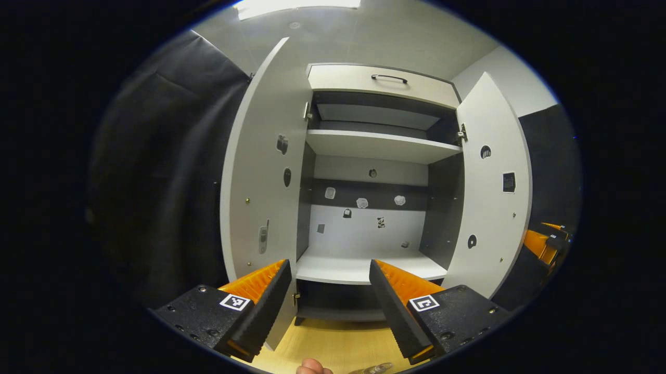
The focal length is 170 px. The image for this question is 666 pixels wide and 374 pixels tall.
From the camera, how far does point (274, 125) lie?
22.6 centimetres

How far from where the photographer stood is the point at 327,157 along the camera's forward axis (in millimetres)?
652

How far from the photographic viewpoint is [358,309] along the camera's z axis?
1.305 ft

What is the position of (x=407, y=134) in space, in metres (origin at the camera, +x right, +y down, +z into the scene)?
(0.318, -0.265, 0.620)

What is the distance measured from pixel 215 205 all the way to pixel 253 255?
55.1 cm

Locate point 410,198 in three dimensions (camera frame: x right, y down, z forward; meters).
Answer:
(0.315, 0.042, 0.623)

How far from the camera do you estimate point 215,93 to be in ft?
1.520

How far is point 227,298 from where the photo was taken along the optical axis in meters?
0.061

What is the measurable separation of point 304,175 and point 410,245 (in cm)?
54.3

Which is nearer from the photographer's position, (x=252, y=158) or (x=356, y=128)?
(x=252, y=158)

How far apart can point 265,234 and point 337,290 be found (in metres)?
0.490

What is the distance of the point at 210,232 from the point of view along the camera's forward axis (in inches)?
20.99

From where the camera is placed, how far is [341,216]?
64.3cm

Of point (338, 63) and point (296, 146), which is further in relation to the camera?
point (338, 63)

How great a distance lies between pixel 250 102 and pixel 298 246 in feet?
1.443

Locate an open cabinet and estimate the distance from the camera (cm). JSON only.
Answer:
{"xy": [382, 85], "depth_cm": 37.6}

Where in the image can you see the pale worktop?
(333, 340)

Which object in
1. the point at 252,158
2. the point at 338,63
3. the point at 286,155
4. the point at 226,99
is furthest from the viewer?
the point at 226,99

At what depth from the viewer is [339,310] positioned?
393mm
